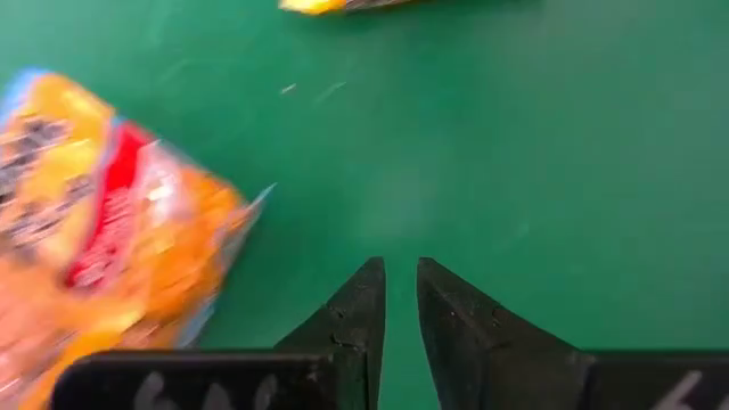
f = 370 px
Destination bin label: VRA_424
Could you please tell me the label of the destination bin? VRA_424
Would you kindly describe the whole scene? A dark two-fingered gripper is at the bottom of the view, above a plain green surface. A blurry, shiny orange packet with a red patch and dark markings lies at the left, cut off by the edge. Part of another yellowish item shows at the top edge.
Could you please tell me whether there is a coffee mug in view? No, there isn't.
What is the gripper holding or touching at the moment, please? Nothing that can be seen.
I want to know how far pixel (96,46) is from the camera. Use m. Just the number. 0.177
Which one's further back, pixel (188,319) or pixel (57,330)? pixel (188,319)
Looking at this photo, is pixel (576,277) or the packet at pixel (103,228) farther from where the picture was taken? pixel (576,277)
